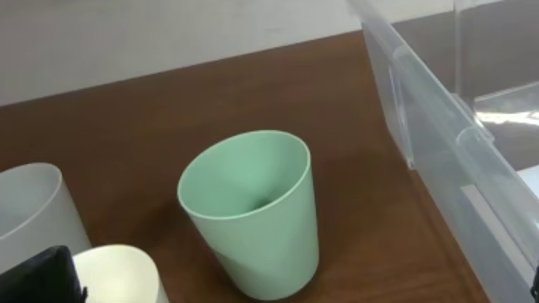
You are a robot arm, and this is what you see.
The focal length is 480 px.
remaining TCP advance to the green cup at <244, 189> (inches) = 7.5
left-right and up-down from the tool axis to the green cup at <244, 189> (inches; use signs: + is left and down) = 1.8, 4.8
